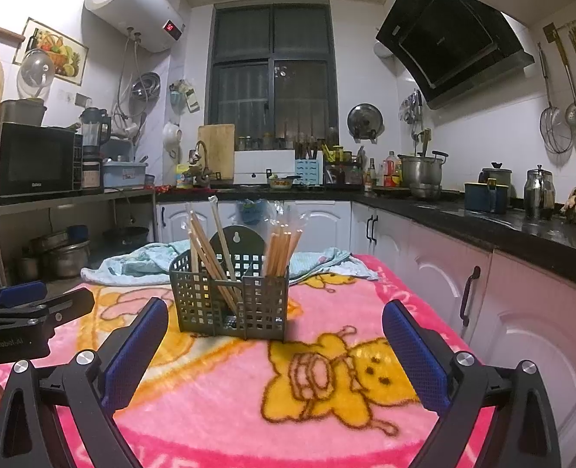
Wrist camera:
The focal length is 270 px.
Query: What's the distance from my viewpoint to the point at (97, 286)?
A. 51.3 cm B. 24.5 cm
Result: A.
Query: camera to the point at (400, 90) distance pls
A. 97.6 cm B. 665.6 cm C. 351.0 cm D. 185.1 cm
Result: D.
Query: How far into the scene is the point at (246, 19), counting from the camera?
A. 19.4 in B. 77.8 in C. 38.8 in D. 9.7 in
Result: B.
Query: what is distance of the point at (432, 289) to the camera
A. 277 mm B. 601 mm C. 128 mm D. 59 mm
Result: B.
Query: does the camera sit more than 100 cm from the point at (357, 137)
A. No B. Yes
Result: B.
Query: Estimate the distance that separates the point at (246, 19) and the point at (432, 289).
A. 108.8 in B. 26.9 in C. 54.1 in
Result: A.
